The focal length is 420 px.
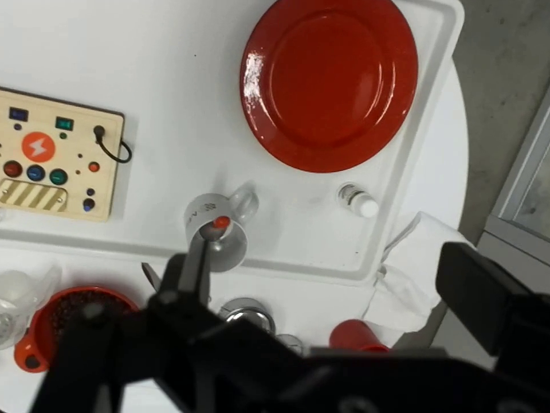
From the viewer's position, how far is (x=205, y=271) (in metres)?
0.132

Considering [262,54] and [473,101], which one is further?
[473,101]

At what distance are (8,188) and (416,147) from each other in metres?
0.578

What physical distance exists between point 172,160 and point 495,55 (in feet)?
4.573

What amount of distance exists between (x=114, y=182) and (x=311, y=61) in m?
0.316

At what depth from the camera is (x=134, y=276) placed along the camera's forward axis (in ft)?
2.063

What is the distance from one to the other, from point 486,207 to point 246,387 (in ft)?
6.166

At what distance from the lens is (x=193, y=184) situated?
23.79 inches

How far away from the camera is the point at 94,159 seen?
52.9 centimetres

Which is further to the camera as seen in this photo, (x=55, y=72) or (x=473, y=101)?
(x=473, y=101)

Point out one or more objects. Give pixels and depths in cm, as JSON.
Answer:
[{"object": "green button", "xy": [59, 176], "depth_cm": 52.2}, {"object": "blue button", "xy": [36, 173], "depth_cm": 51.4}, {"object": "red button", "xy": [13, 168], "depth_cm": 50.7}]

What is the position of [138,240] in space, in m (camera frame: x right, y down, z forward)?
(-0.202, 0.051, 0.610)

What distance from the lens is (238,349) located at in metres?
0.088

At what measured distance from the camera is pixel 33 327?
58.6 centimetres

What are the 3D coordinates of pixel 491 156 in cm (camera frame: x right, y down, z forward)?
(82.5, -19.2, 168.0)

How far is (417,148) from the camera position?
66.3cm

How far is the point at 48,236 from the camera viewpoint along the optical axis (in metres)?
0.575

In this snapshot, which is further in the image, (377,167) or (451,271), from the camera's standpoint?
(377,167)
